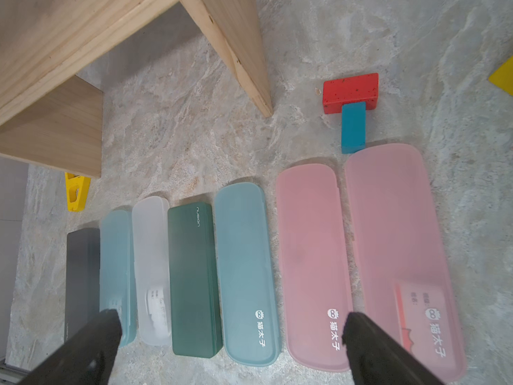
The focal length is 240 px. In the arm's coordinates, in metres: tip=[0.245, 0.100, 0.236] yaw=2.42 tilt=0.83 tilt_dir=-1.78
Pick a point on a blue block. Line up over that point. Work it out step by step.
Blue block: at (352, 109)
Going straight down, the gripper lands at: (319, 270)
Offset right in the picture ≈ 0.054 m
Offset up in the picture ≈ 0.172 m
Picture right, in the arm's axes = (cos(yaw), sin(yaw)) = (cos(2.42), sin(2.42)) = (-0.751, 0.661)
Picture up, in the arm's axes = (-sin(yaw), cos(yaw)) = (-0.661, -0.751)
Move = offset right · picture right + offset up · picture up = 0.054 · (-0.751, 0.661) + 0.172 · (-0.661, -0.751) = (-0.154, -0.093) m
Goal = tip + move = (0.245, 0.100) + (-0.154, -0.093) = (0.091, 0.007) m
Length of the move = √((-0.154)² + (-0.093)²) = 0.180 m
Already lined up (within 0.02 m)? 0.180 ≥ 0.02, so no
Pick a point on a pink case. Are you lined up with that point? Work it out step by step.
Pink case: at (312, 247)
Going straight down, the gripper lands at: (319, 270)
Offset right in the picture ≈ -0.007 m
Offset up in the picture ≈ 0.025 m
Picture right, in the arm's axes = (cos(yaw), sin(yaw)) = (cos(2.42), sin(2.42)) = (-0.751, 0.661)
Picture up, in the arm's axes = (-sin(yaw), cos(yaw)) = (-0.661, -0.751)
Move = offset right · picture right + offset up · picture up = -0.007 · (-0.751, 0.661) + 0.025 · (-0.661, -0.751) = (-0.011, -0.023) m
Goal = tip + move = (0.245, 0.100) + (-0.011, -0.023) = (0.234, 0.077) m
Length of the move = √((-0.011)² + (-0.023)²) = 0.025 m
Lined up (within 0.02 m)? 0.025 ≥ 0.02, so no
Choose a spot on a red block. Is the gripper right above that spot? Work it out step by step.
Red block: at (352, 89)
Going straight down, the gripper lands at: (319, 270)
Offset right in the picture ≈ 0.056 m
Offset up in the picture ≈ 0.194 m
Picture right, in the arm's axes = (cos(yaw), sin(yaw)) = (cos(2.42), sin(2.42)) = (-0.751, 0.661)
Picture up, in the arm's axes = (-sin(yaw), cos(yaw)) = (-0.661, -0.751)
Move = offset right · picture right + offset up · picture up = 0.056 · (-0.751, 0.661) + 0.194 · (-0.661, -0.751) = (-0.170, -0.109) m
Goal = tip + move = (0.245, 0.100) + (-0.170, -0.109) = (0.075, -0.009) m
Length of the move = √((-0.170)² + (-0.109)²) = 0.202 m
Lined up (within 0.02 m)? 0.202 ≥ 0.02, so no
